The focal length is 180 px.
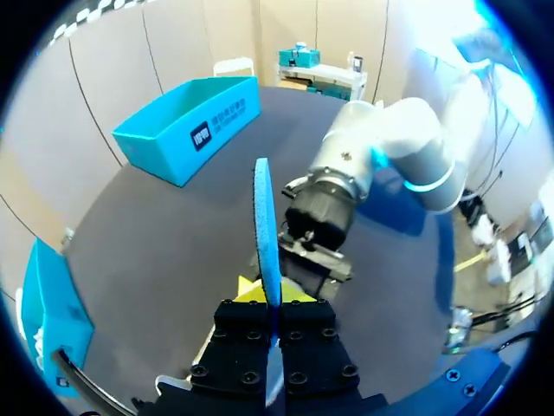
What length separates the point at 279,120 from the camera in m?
0.52

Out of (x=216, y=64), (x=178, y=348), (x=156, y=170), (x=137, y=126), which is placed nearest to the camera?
(x=178, y=348)

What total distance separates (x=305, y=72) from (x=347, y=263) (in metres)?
1.62

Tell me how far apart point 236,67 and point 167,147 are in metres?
1.86

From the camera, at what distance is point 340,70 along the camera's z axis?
1.22 metres

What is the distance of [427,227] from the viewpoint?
300 millimetres

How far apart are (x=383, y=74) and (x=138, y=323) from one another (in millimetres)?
2245

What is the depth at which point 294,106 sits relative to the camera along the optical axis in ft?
1.92

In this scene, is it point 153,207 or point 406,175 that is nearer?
point 406,175

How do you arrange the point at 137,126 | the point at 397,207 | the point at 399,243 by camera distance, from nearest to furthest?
1. the point at 399,243
2. the point at 397,207
3. the point at 137,126

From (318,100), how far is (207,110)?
476mm

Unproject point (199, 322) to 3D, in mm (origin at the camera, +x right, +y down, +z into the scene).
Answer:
(-116, 168, 225)

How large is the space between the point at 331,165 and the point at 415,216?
0.860 ft

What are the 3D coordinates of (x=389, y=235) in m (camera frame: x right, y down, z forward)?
(0.214, 0.043, 0.297)

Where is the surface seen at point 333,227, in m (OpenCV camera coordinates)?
(0.053, 0.014, 0.161)

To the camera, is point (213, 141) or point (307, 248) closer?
point (307, 248)

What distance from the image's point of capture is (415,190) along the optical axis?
0.20 metres

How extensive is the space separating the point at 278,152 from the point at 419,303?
0.45 meters

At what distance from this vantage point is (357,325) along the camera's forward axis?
8.57 inches

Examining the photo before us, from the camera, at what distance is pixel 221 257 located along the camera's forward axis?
28.5 cm

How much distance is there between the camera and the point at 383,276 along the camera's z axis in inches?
10.08

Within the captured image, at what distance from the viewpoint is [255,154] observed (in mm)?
424

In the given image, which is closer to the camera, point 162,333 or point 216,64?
point 162,333
